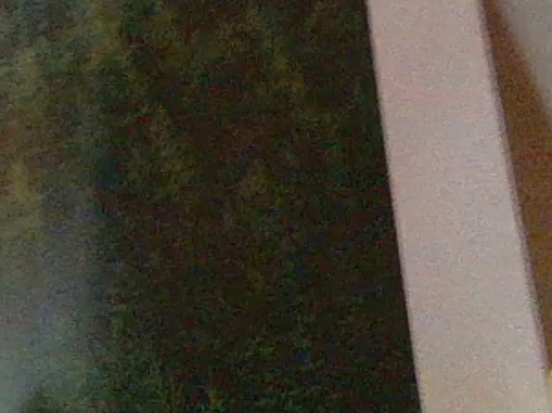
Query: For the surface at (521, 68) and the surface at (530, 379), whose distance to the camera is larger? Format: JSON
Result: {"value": "surface at (521, 68)"}
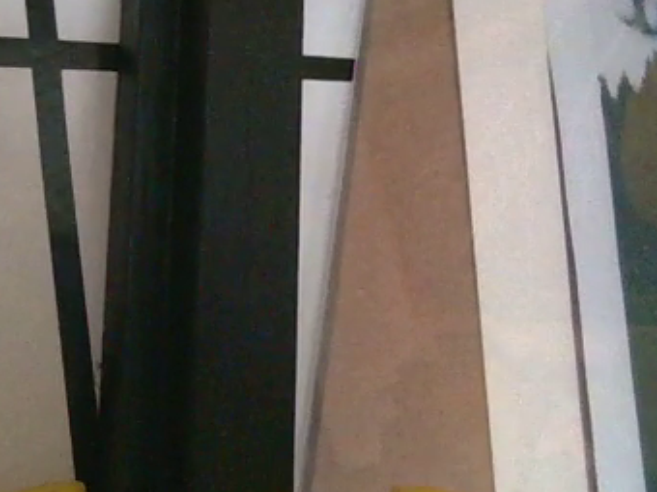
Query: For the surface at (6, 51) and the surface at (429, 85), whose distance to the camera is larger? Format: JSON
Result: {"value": "surface at (429, 85)"}
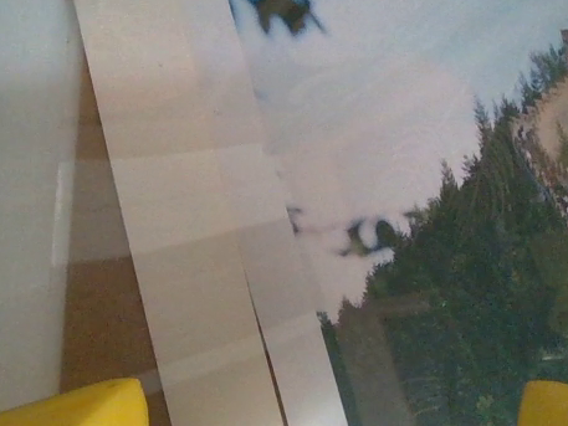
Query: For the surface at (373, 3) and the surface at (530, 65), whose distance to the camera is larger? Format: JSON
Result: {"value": "surface at (530, 65)"}
